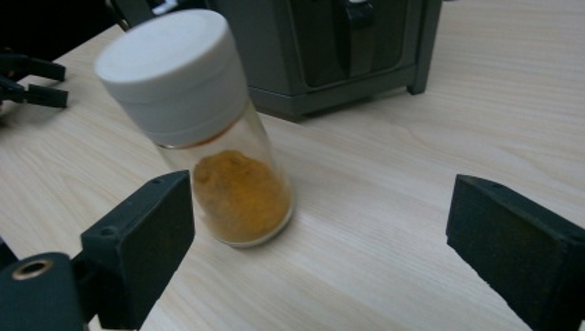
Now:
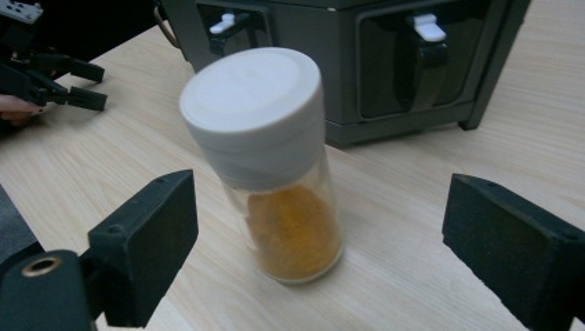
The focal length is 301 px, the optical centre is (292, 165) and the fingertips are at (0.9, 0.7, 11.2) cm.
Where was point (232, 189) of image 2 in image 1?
[161, 148]
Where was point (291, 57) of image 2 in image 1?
[203, 15]
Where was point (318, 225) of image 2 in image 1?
[264, 188]
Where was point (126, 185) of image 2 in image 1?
[89, 176]
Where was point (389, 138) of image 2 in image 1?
[341, 108]
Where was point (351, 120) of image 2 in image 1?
[299, 91]
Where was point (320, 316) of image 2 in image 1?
[273, 275]
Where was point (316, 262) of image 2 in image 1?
[265, 223]
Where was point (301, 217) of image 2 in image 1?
[248, 181]
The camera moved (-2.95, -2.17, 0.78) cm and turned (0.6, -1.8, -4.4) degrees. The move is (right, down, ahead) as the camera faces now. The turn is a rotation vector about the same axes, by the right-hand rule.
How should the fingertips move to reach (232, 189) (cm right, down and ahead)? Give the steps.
Same point in image 1: (161, 148)
Lens distortion: small
Corrected for the turn = (161, 148) rotated by (-0.6, 1.8, 4.4) degrees = (174, 142)
Parallax in x = 174 - 232 = -58 px
Pixels from centre = 174 - 292 = -118 px
Depth = (focal length * move right - pixels from centre * move ahead) / parallax = (301 * (-2.95) - (-118) * 0.78) / (-58) = (-887.95 - (-92.04)) / (-58) = -795.91 / (-58) = 13.7 cm
Right of the camera = (x - centre x) * depth / focal length = (232 - 292) * 13.7 / 301 = -2.7 cm
Down from the camera = (y - centre y) * depth / focal length = (189 - 165) * 13.7 / 301 = 1.1 cm
Offset = (right, down, depth) - fingertips = (-2.7, 1.1, 13.7) - (0.9, 0.7, 11.2) = (-3.6, 0.4, 2.5) cm
Between the fingers? no
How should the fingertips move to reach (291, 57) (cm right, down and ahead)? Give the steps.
Same point in image 1: (203, 15)
Lens distortion: small
Corrected for the turn = (203, 15) rotated by (-0.6, 1.8, 4.4) degrees = (225, 14)
Parallax in x = 225 - 291 = -66 px
Pixels from centre = 225 - 292 = -67 px
Depth = (focal length * move right - pixels from centre * move ahead) / parallax = (301 * (-2.95) - (-67) * 0.78) / (-66) = (-887.95 - (-52.26)) / (-66) = -835.69 / (-66) = 12.7 cm
Right of the camera = (x - centre x) * depth / focal length = (291 - 292) * 12.7 / 301 = 0.0 cm
Down from the camera = (y - centre y) * depth / focal length = (57 - 165) * 12.7 / 301 = -4.6 cm
Offset = (right, down, depth) - fingertips = (0.0, -4.6, 12.7) - (0.9, 0.7, 11.2) = (-0.9, -5.3, 1.5) cm
Between the fingers? no
